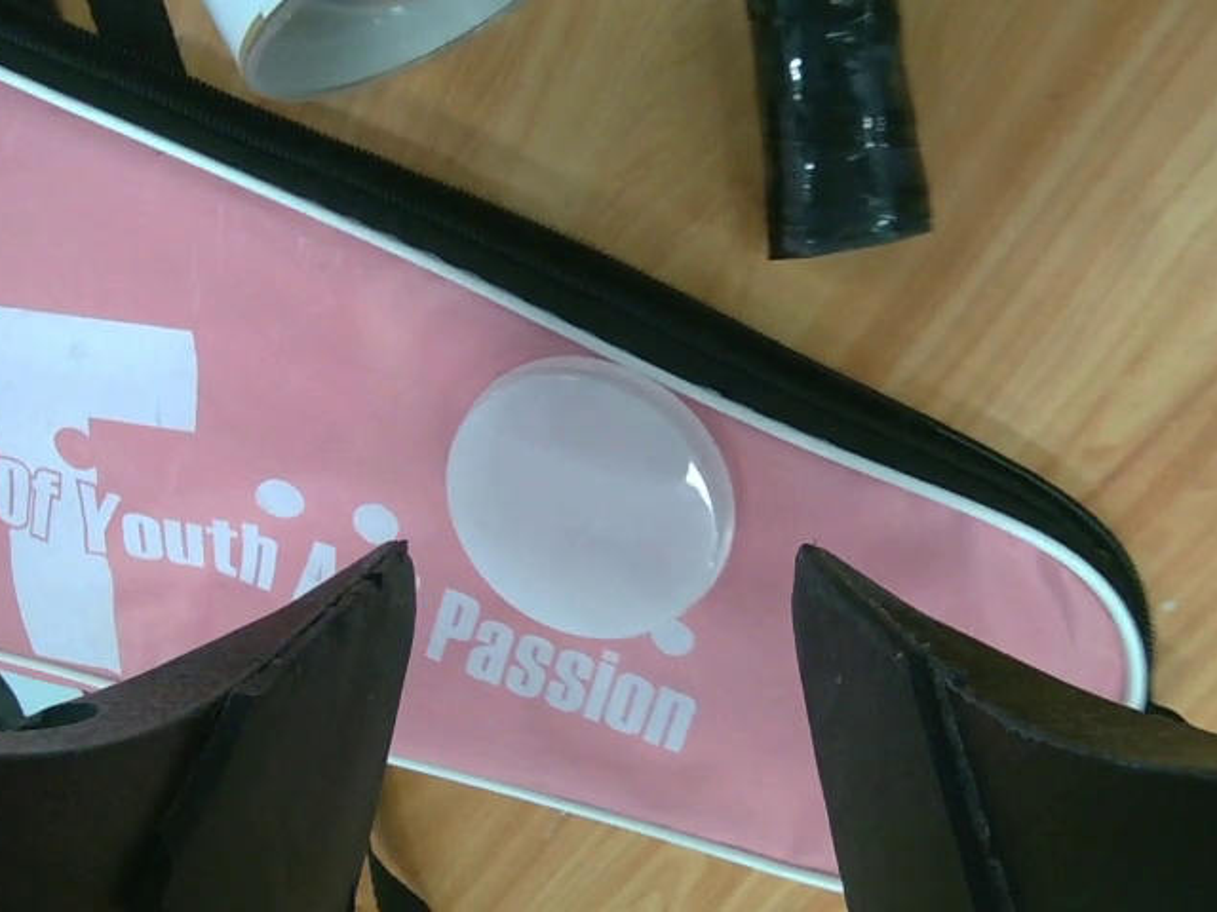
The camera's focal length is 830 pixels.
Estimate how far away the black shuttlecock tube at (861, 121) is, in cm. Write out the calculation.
Actual size ≈ 2.5 cm
Opposite edges: (764, 130), (914, 117)
Size in the image = √((914 - 764)² + (130 - 117)²) = 151 px
Distance from the camera = focal length · actual size / size in the image = 830 · 2.5 / 151 = 13.7 cm
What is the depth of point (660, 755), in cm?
19.7
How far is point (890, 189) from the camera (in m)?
0.140
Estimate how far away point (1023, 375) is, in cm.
16.8
